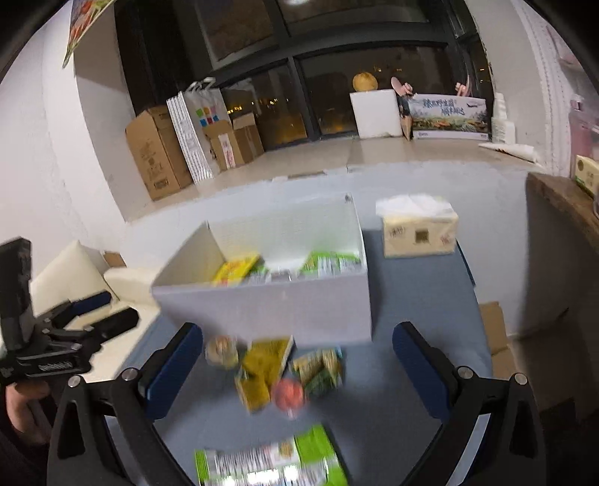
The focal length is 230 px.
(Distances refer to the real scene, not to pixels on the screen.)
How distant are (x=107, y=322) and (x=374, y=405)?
0.860 feet

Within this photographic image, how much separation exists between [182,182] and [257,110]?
19.38 inches

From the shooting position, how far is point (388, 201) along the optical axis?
346 millimetres

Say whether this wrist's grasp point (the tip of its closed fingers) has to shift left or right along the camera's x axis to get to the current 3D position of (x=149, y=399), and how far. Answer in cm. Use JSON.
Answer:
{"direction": "left", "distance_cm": 5.0}

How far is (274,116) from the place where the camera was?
3.040 ft

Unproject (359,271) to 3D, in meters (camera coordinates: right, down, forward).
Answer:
(0.057, 0.012, 0.201)

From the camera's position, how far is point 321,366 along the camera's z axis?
226 mm

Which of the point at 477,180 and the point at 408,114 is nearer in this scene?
the point at 477,180

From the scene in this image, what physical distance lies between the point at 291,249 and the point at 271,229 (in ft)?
0.179

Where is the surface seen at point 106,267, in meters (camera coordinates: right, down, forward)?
(-1.191, 0.055, 1.091)

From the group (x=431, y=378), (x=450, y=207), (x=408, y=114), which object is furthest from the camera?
(x=408, y=114)

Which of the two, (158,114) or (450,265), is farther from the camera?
(158,114)

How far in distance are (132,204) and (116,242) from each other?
0.254 meters

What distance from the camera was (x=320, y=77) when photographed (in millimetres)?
766

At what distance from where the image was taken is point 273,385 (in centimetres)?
23.9

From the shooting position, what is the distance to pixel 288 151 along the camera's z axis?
0.862 metres

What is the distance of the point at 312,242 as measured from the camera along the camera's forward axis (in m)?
0.425

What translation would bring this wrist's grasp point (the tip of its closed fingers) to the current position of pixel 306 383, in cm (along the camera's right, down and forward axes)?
(1.1, 9.5, 9.0)

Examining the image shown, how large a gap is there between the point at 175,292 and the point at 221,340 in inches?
3.60

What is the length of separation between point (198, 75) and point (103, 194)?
79.0 cm

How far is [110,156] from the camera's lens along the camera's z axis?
677 millimetres

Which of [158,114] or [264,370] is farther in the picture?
[158,114]

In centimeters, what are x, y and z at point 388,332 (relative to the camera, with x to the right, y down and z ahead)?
(11.9, 9.5, 26.8)

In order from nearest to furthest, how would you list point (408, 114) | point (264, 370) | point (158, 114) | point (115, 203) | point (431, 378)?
point (431, 378) < point (264, 370) < point (408, 114) < point (158, 114) < point (115, 203)

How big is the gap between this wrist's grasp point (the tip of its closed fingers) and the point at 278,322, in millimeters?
136

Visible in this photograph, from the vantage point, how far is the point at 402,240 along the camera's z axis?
0.355 m

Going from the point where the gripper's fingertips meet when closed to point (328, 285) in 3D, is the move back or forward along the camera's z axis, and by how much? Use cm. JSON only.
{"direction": "forward", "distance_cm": 8.4}
